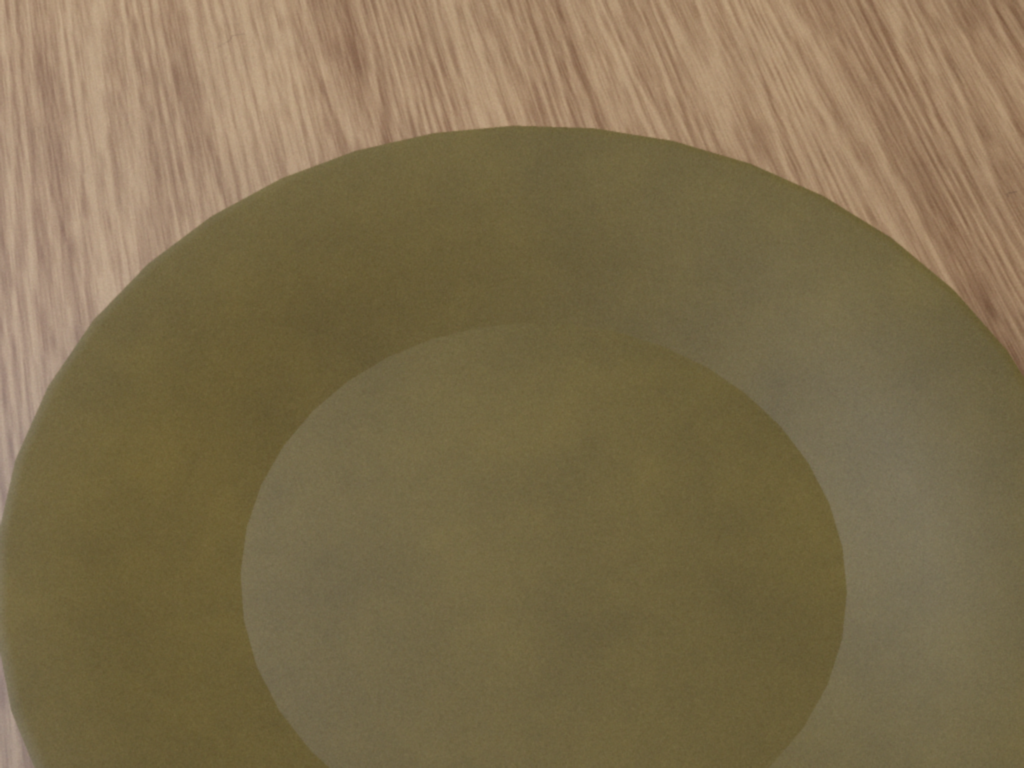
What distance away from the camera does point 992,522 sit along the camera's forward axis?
44.1 centimetres

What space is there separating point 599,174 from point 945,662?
0.169 meters

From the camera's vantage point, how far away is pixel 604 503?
1.501 feet

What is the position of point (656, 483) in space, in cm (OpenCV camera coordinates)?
(3.8, 2.6, 46.1)

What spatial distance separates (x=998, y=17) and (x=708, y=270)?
0.158 metres

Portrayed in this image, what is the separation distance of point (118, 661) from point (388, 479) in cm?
8.5

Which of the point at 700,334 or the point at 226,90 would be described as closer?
the point at 700,334

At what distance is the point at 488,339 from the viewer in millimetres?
488

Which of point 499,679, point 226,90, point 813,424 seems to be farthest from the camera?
point 226,90

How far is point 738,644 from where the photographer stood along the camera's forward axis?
0.434m

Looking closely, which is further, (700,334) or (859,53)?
(859,53)

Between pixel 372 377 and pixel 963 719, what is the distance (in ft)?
0.580

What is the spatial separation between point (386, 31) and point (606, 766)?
0.259 m

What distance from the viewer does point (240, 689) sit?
16.63 inches

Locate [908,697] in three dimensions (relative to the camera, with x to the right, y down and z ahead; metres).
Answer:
(0.094, 0.074, 0.420)

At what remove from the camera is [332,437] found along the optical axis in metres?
0.468

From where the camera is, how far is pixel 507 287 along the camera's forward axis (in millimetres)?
495

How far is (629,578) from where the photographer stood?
445 millimetres

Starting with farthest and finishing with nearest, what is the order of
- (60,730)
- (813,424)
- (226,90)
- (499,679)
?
(226,90) → (813,424) → (499,679) → (60,730)

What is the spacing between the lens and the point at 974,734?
1.336ft

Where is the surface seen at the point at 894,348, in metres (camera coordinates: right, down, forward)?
(0.102, -0.009, 0.473)

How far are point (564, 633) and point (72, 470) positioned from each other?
12.8 centimetres

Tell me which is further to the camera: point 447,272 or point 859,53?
point 859,53
